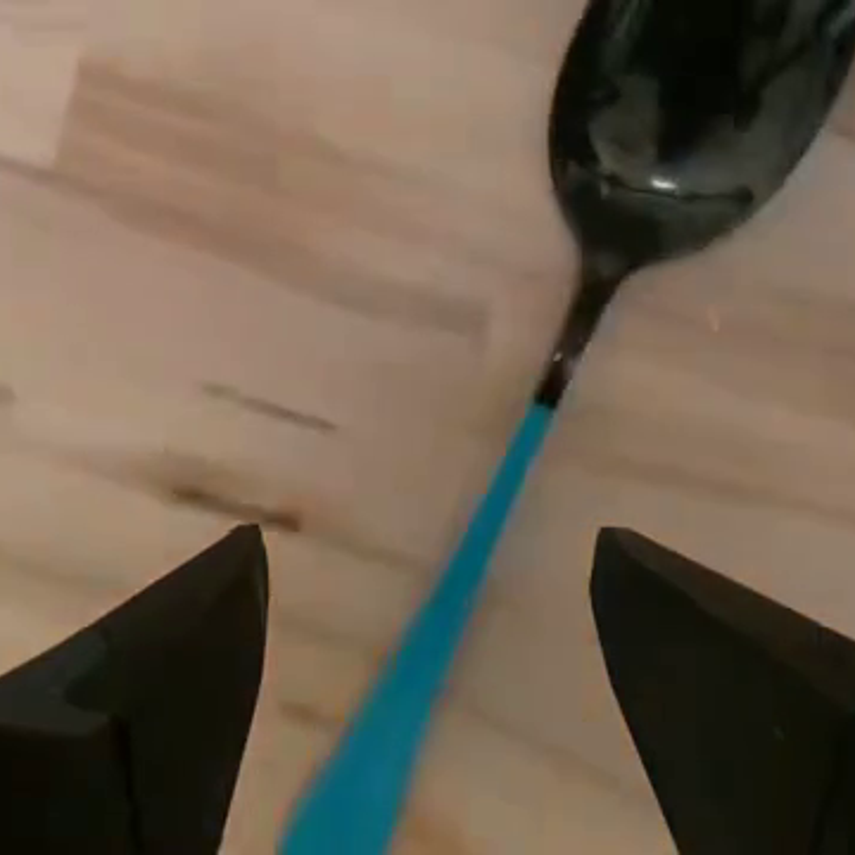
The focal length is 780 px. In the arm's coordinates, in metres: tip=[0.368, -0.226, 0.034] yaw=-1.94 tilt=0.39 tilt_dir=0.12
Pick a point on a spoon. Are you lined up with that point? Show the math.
Spoon: pixel (699, 79)
Going straight down, the gripper lands at: (464, 527)
Offset right in the picture ≈ 0.040 m
Offset up in the picture ≈ 0.077 m
Picture right, in the arm's axes = (cos(yaw), sin(yaw)) = (cos(-1.94), sin(-1.94)) = (-0.361, -0.933)
Picture up, in the arm's axes = (-sin(yaw), cos(yaw)) = (0.933, -0.361)
Move = offset right * picture right + offset up * picture up = 0.040 * (-0.361, -0.933) + 0.077 * (0.933, -0.361) = (0.057, -0.065) m
Goal = tip + move = (0.368, -0.226) + (0.057, -0.065) = (0.425, -0.291) m
Distance to move = sqrt(0.057^2 + (-0.065)^2) = 0.086 m
Lined up (within 0.02 m)? 0.086 >= 0.02, so no
